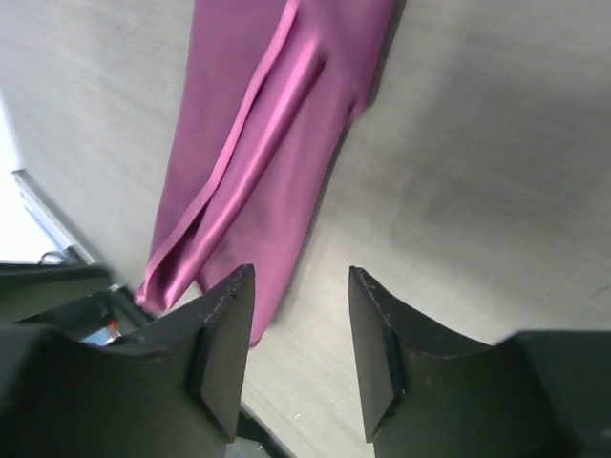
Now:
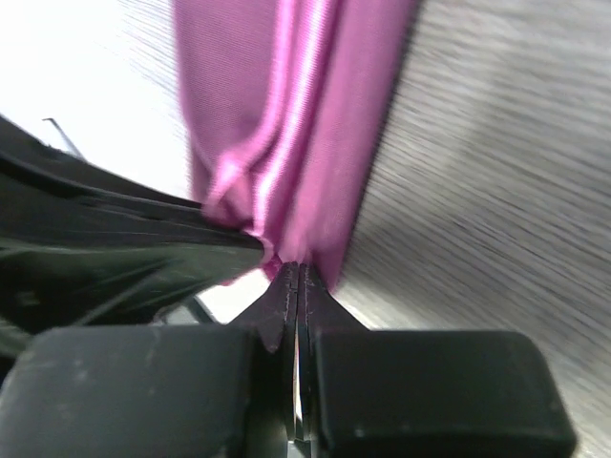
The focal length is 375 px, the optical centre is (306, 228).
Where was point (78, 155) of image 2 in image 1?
[57, 210]
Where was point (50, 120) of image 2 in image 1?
[21, 173]
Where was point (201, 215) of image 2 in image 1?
moved
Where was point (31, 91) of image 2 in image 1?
[3, 146]
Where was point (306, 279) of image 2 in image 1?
on the gripper
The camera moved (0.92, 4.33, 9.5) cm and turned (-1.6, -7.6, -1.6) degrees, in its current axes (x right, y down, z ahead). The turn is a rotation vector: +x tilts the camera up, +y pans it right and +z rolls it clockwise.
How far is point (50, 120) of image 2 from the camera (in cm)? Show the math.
Same point in image 1: (21, 173)
Lens distortion: small
With the camera's turn undone = (21, 173) rotated by (1.6, 7.6, 1.6) degrees = (93, 161)
Shift in x = 93 − 50 = 43 px
Pixels from centre = 93 − 306 = -213 px
Depth = (focal length × move right − pixels from centre × move ahead) ÷ shift = (375 × 0.92 − (-213) × 9.5) ÷ 43 = (345 − (-2023.5)) ÷ 43 = 2368.5 ÷ 43 = 55.1 cm
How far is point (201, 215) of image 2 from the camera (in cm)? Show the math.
Same point in image 1: it moved, so can't triangulate
Depth ≈ 13.8 cm
